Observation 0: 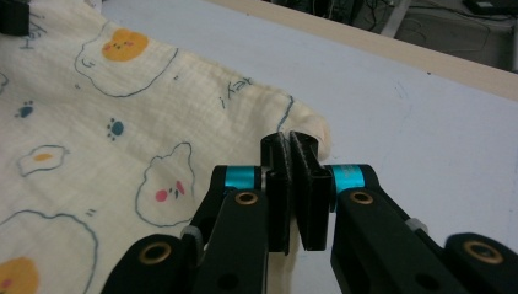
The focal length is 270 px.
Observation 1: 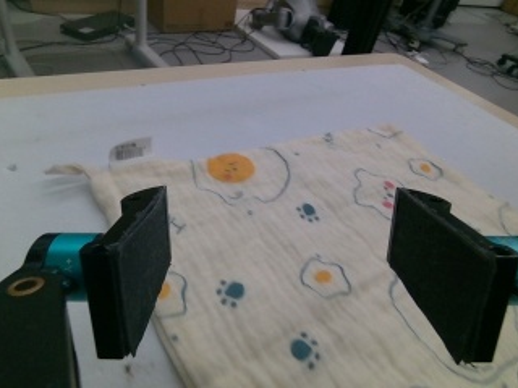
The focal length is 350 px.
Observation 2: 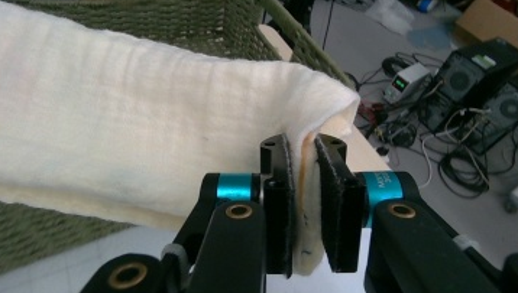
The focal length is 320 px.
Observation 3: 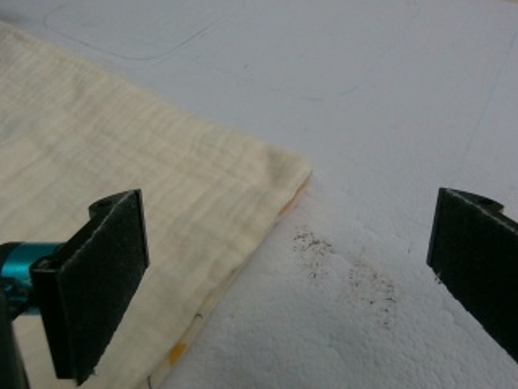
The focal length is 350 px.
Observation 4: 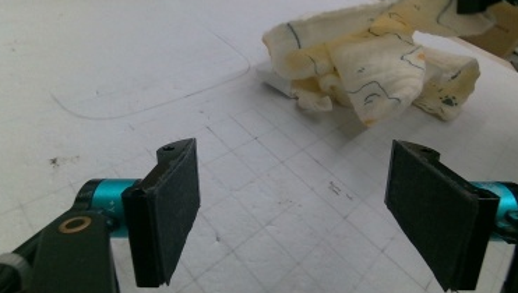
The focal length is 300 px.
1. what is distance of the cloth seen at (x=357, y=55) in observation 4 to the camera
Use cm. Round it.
19 cm
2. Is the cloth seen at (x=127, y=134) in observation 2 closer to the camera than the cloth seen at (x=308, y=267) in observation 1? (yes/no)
yes
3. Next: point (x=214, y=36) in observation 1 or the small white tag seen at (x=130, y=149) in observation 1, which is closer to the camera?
the small white tag seen at (x=130, y=149) in observation 1
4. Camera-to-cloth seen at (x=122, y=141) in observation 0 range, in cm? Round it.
18 cm
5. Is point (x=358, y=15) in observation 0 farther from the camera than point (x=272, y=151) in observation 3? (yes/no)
yes
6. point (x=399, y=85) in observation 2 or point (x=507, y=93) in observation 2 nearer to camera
point (x=507, y=93) in observation 2
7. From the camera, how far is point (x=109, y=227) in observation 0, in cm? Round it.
15 cm
